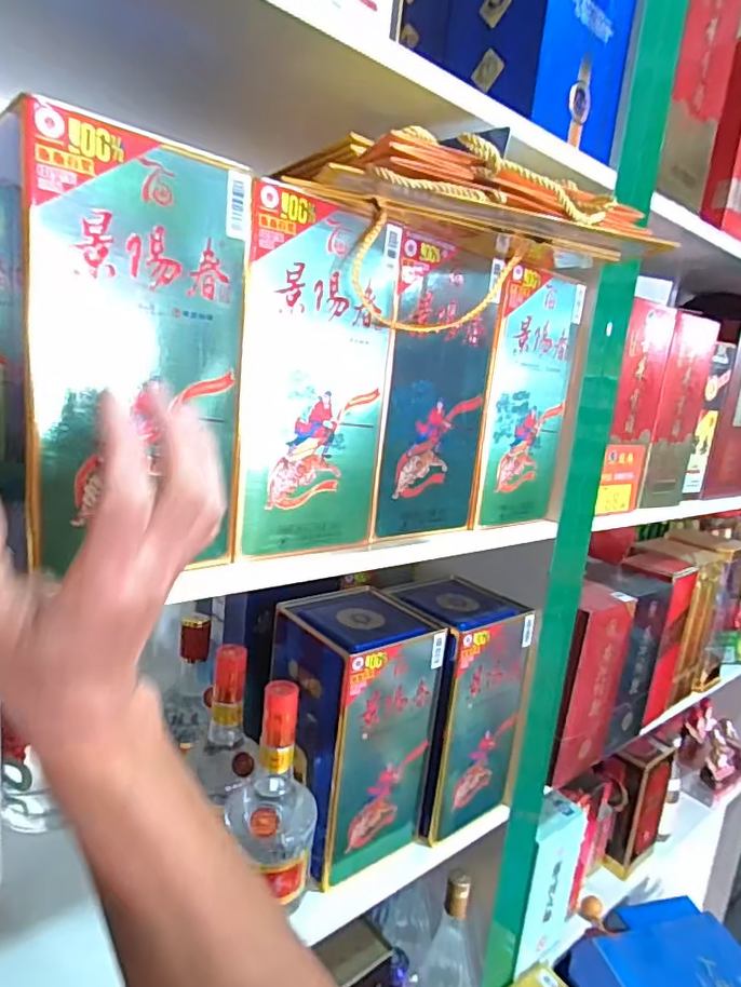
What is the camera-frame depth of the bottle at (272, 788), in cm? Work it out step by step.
Opposite edges: (286, 681), (286, 910)
True size parallel to the image plane ≈ 23.6 cm
Apparent size = 910 - 681 = 229 px
Focal length ≈ 610 px
Depth = focal length * true size / apparent size = 610 * 23.6 / 229 = 62.9 cm
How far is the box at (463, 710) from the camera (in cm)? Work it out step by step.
Opposite edges: (445, 578), (475, 819)
True size parallel to the image plane ≈ 31.5 cm
Apparent size = sqrt((475 - 445)^2 + (819 - 578)^2) = 243 px
Depth = focal length * true size / apparent size = 610 * 31.5 / 243 = 79.1 cm
